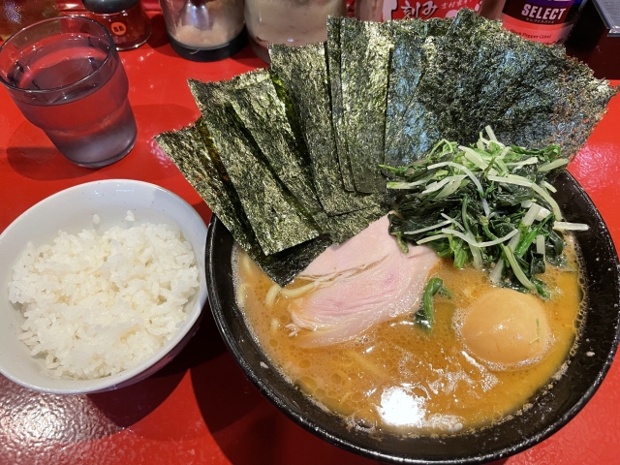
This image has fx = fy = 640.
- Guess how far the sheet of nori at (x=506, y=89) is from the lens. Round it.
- Around 35 cm.
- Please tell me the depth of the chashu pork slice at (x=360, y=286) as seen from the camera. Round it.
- Around 32 cm.
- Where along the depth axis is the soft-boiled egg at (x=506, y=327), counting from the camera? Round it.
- Around 30 cm.
